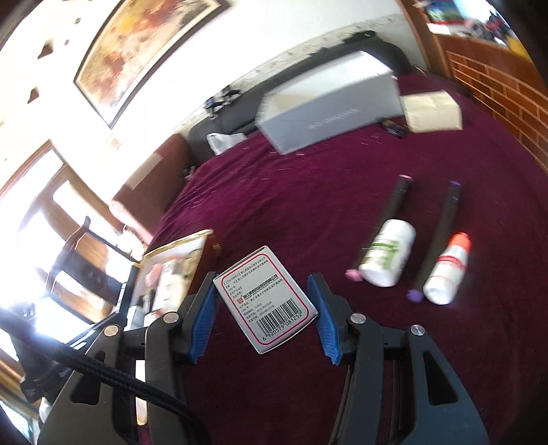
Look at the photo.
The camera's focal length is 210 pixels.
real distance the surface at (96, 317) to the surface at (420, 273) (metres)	3.578
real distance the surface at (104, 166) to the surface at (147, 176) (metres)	1.620
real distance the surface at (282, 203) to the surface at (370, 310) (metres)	0.225
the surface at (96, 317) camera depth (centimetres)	219.2
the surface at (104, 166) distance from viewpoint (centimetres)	224.8
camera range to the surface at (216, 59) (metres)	1.266
